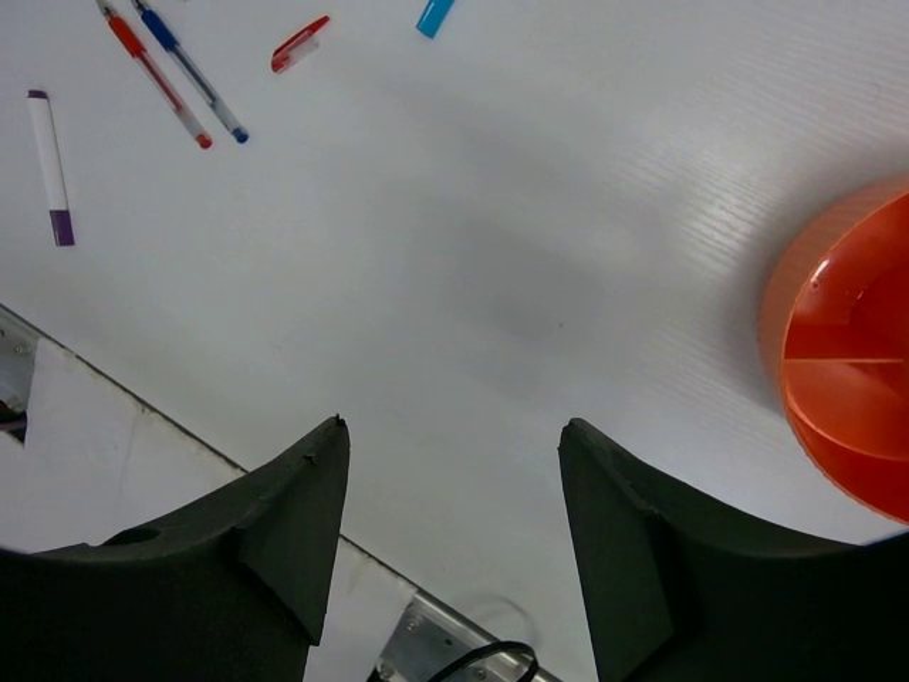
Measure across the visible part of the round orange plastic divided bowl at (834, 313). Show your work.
Real span ≈ 12.6 cm
Edges: (834, 206), (834, 480)
Span in pixels = 480 − 206 = 274 px
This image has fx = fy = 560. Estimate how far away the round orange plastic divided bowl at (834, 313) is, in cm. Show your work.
Distance from the camera = focal length × real span / span in pixels = 560 × 12.6 / 274 = 25.8 cm
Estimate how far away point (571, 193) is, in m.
0.33
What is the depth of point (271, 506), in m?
0.09
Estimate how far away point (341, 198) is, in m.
0.38
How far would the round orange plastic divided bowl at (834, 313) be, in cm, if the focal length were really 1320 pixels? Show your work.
Distance from the camera = focal length × real span / span in pixels = 1320 × 12.6 / 274 = 60.7 cm
